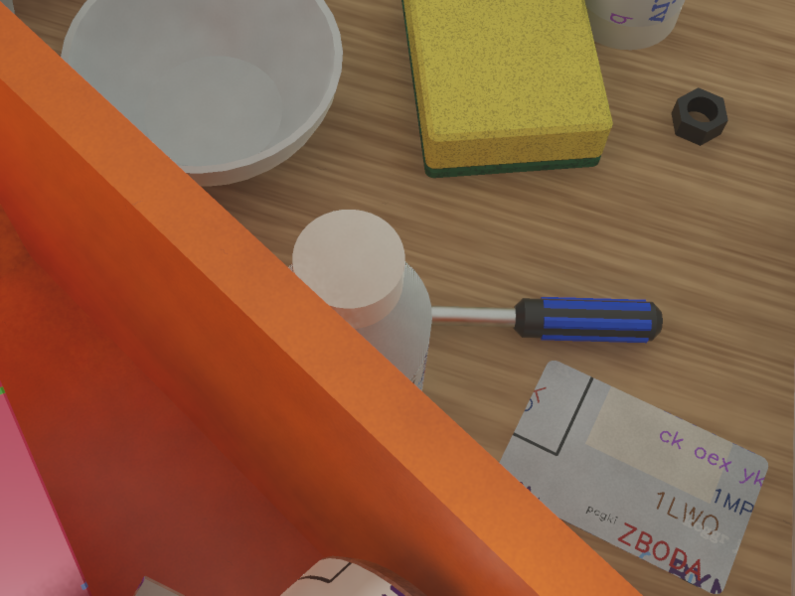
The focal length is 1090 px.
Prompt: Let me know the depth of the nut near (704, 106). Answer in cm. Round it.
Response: 45 cm

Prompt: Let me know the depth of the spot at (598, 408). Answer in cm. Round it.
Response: 39 cm

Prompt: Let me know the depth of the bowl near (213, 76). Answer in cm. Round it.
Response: 45 cm

